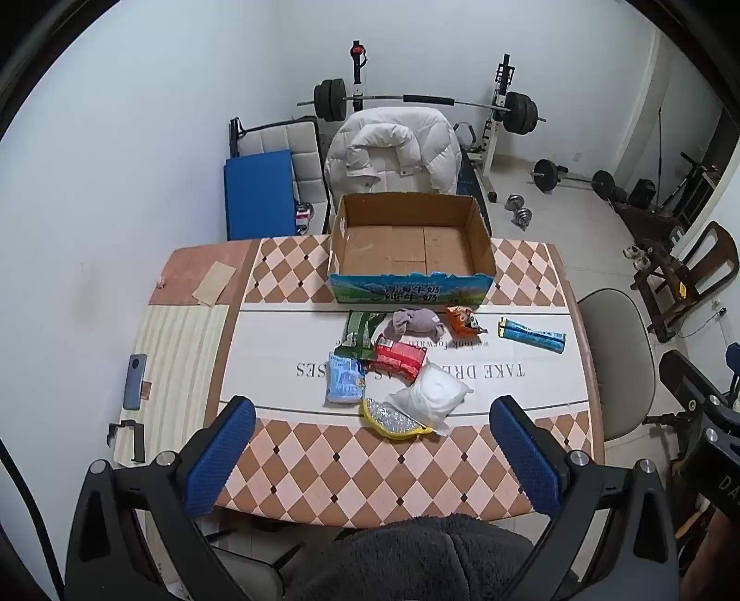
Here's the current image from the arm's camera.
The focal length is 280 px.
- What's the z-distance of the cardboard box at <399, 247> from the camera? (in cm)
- Somewhere near 69.0 cm.
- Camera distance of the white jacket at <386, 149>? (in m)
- The depth is 1.041 m.
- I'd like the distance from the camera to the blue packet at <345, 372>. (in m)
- Estimated at 0.515 m.
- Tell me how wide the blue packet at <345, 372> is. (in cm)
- Probably around 7.1 cm.
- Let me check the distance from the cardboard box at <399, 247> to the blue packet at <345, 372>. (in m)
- Just about 0.344 m.
